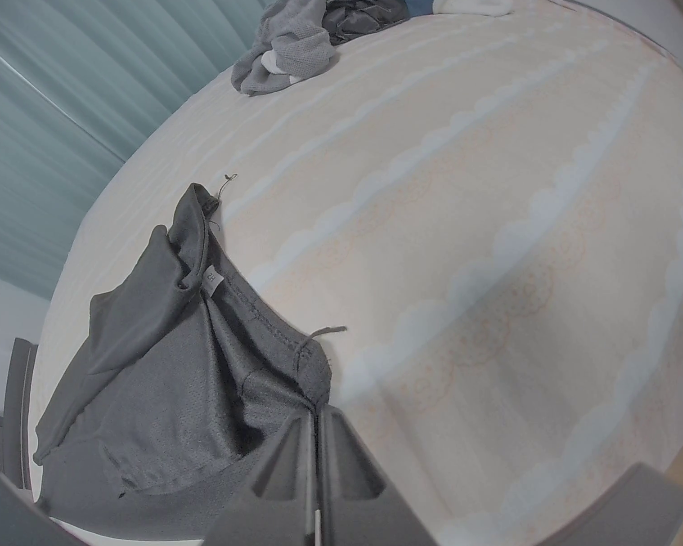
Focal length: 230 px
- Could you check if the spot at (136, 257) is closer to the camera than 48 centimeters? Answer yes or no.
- yes
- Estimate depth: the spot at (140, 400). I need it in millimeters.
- Its depth is about 102 millimeters.
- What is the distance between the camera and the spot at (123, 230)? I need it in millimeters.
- About 290 millimeters from the camera.
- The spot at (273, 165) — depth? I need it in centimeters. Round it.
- Somewhere near 18 centimeters.
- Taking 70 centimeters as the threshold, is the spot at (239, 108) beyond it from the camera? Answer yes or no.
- no
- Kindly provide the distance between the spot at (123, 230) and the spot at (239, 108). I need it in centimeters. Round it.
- My estimate is 28 centimeters.
